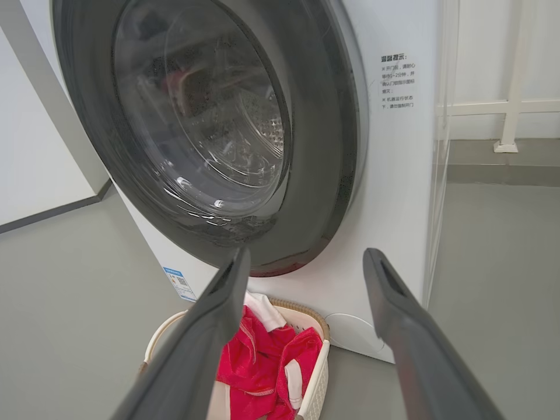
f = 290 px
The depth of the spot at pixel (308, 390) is 35.1 cm.
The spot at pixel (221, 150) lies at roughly 47.7 cm from the camera.
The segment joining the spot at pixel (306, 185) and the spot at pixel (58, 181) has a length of 178.7 cm.
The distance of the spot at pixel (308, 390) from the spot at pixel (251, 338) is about 12.3 cm.
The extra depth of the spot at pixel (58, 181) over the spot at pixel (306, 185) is 129.3 cm.
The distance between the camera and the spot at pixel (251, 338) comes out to 43.5 cm.
